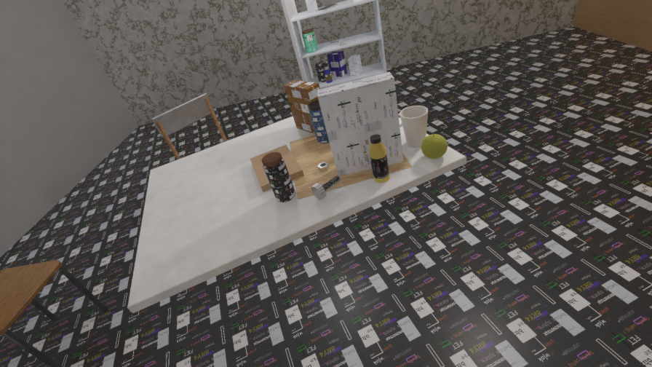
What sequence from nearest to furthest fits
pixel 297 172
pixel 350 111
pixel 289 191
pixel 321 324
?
pixel 350 111 < pixel 289 191 < pixel 297 172 < pixel 321 324

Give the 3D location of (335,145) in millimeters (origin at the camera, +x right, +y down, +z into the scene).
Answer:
(29, -112, 989)

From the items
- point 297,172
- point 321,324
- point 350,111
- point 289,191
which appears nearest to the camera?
point 350,111

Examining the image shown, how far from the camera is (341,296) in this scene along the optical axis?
69.46 inches

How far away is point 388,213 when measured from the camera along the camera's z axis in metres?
2.189

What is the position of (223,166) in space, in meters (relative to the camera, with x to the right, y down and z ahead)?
(-0.402, -0.067, 1.296)

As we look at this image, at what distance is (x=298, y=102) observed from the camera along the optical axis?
1294mm

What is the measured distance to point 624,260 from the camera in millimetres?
1562

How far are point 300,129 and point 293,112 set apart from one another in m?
0.077

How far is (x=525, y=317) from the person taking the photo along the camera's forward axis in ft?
4.780

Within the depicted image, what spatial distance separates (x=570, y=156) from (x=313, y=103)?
199.6cm

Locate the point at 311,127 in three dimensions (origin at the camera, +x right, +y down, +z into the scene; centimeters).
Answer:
(-5.7, -22.4, 132.6)

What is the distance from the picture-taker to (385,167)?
94.8 centimetres

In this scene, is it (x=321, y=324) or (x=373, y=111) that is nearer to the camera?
(x=373, y=111)

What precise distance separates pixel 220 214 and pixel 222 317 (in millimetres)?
1051

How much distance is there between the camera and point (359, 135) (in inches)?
38.28

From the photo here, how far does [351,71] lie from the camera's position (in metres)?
2.392

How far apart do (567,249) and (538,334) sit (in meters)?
0.533

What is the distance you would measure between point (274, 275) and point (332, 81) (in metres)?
1.404

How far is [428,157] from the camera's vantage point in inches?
39.43

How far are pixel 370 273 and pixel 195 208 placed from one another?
3.574 ft

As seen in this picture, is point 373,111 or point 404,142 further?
point 404,142
